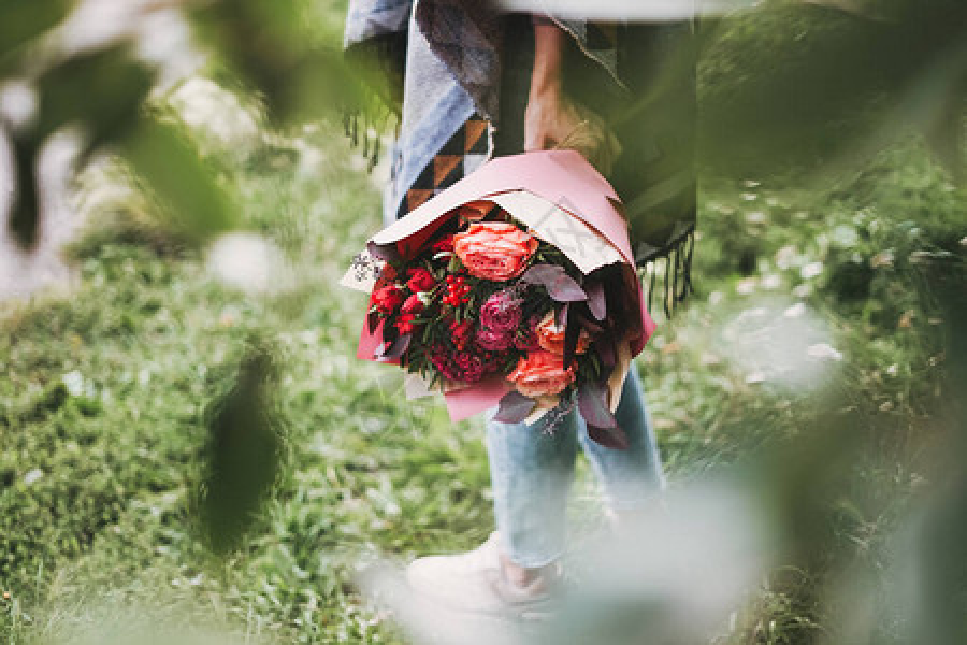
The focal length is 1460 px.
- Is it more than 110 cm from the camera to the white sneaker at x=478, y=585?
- yes
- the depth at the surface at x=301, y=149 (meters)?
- 0.817 m
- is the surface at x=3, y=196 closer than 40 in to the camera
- yes
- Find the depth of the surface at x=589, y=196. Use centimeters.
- 110.3 cm
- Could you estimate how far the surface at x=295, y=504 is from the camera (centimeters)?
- 229.9 cm
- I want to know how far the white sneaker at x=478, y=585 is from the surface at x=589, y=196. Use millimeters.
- 1044 mm
